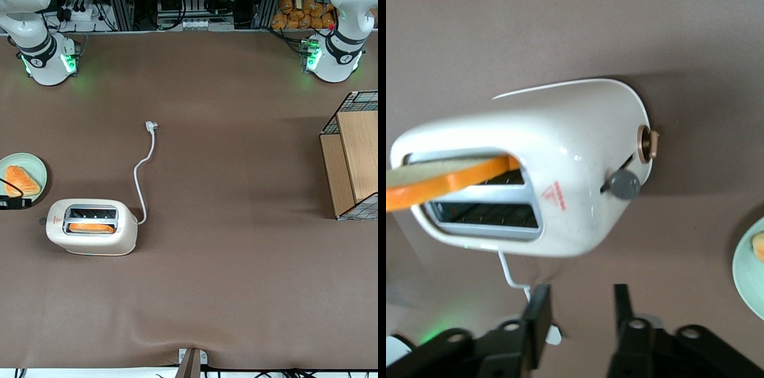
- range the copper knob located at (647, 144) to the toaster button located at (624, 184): 10 centimeters
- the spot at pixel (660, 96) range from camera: 32 centimeters
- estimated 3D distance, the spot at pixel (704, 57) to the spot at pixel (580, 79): 14 centimeters
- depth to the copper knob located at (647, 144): 30 centimeters
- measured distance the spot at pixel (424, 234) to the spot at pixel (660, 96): 56 centimeters
